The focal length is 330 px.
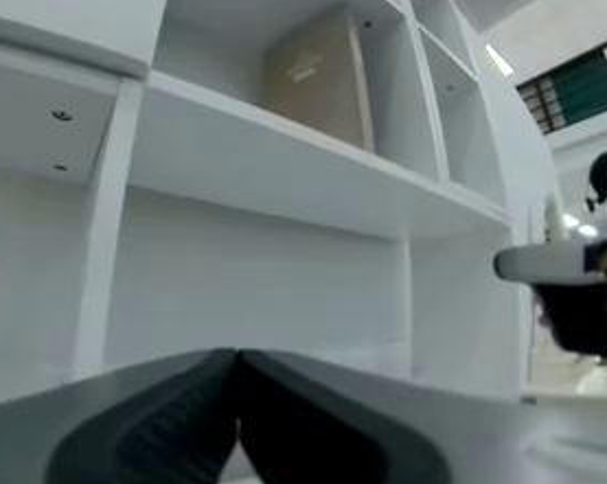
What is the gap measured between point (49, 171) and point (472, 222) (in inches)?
26.84

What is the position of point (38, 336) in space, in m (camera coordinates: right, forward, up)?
(-0.316, 0.325, -0.131)

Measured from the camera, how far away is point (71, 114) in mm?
186

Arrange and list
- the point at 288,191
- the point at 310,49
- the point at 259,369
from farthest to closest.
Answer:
the point at 310,49
the point at 288,191
the point at 259,369

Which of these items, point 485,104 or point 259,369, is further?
point 485,104

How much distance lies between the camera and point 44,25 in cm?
12.8

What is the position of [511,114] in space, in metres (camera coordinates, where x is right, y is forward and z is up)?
(1.080, 1.532, 0.596)

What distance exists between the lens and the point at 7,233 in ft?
1.002

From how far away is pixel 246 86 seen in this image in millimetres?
545

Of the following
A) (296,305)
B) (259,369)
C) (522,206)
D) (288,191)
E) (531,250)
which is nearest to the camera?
(259,369)

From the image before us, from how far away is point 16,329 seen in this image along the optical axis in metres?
0.308

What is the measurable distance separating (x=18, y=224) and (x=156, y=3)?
324 mm

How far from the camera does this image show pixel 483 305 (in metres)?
0.686

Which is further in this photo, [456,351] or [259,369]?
[456,351]

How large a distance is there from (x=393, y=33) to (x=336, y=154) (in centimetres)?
36.7

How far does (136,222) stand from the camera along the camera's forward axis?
0.428 metres

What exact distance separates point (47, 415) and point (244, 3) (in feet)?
1.921

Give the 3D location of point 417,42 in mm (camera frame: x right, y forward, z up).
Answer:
(207, 502, 327)

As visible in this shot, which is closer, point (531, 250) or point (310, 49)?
point (531, 250)

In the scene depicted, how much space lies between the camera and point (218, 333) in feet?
1.651

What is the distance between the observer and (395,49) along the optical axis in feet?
1.685

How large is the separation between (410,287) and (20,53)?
0.833m

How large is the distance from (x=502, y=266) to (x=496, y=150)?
548mm
